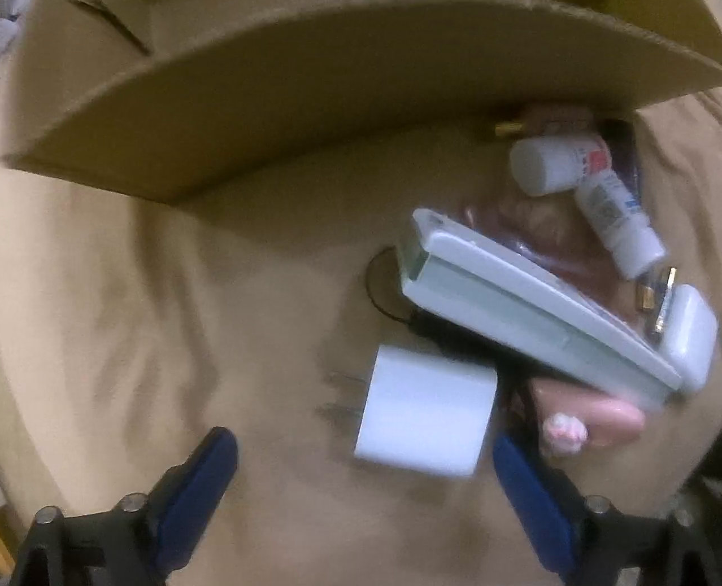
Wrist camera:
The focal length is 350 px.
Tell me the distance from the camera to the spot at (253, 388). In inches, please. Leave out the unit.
5.3
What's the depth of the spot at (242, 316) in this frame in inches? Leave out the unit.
5.4
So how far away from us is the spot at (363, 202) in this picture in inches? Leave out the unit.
5.6
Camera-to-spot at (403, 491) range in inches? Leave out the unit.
5.1
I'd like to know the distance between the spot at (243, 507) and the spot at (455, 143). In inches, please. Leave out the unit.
7.5
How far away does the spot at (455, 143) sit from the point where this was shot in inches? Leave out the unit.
5.7
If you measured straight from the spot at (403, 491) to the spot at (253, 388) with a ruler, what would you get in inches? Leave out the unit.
3.1
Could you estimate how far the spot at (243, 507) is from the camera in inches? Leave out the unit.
5.0
